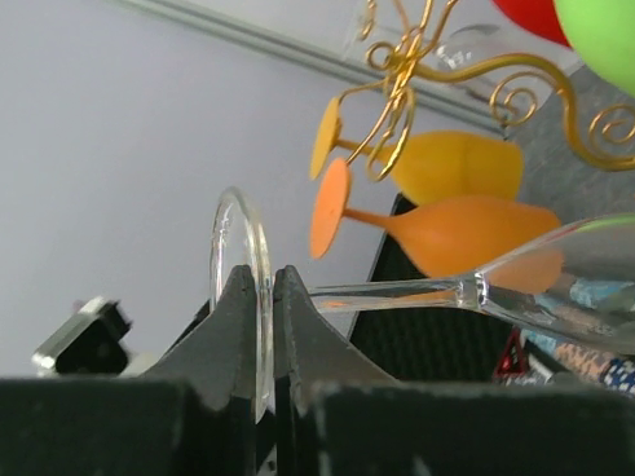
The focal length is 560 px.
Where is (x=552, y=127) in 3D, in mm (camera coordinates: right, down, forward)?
(328, -156, 803)

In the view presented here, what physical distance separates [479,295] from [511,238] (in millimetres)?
231

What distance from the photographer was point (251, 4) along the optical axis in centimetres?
86.2

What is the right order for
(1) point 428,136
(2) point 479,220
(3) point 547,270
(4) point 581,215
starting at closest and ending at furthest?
(3) point 547,270, (2) point 479,220, (1) point 428,136, (4) point 581,215

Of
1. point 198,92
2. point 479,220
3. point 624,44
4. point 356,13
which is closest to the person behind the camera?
point 624,44

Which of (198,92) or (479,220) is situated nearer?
(479,220)

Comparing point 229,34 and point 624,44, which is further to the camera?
point 229,34

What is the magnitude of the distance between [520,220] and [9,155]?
0.722 metres

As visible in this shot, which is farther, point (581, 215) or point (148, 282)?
point (148, 282)

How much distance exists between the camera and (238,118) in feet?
2.934

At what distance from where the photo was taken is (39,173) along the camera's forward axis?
79.8 centimetres

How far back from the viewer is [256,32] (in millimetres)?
905

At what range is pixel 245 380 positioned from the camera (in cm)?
7.7

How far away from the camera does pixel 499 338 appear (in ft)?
2.162

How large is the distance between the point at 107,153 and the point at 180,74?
176mm

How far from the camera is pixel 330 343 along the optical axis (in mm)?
93

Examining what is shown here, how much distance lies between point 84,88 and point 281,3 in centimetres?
33.4

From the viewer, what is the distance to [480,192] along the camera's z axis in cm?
47.7

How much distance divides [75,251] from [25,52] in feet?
1.076

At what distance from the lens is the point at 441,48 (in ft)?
1.622

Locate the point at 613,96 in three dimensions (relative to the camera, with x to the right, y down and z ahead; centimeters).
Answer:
(35.6, -17.2, 69.4)

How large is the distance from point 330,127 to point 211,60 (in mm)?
503

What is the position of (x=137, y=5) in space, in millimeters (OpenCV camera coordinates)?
(-292, -377, 869)
